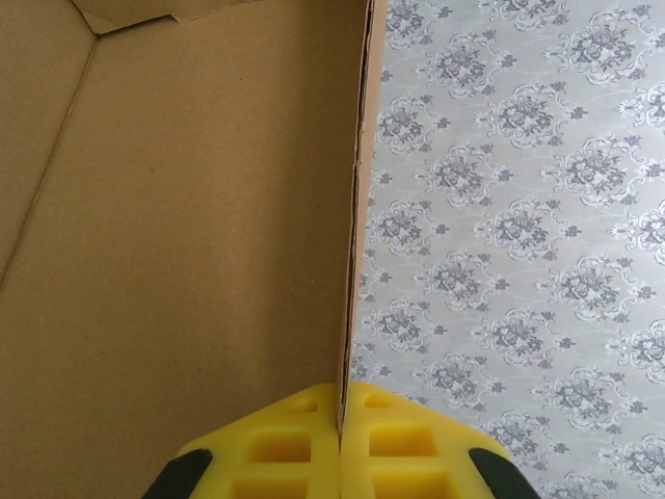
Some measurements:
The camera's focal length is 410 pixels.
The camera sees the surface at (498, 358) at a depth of 44.6 cm.
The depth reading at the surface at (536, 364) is 43.3 cm.
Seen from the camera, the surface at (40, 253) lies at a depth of 16.1 cm.
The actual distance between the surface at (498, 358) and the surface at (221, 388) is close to 39.3 cm.
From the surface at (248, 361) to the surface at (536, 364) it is 40.0 cm.
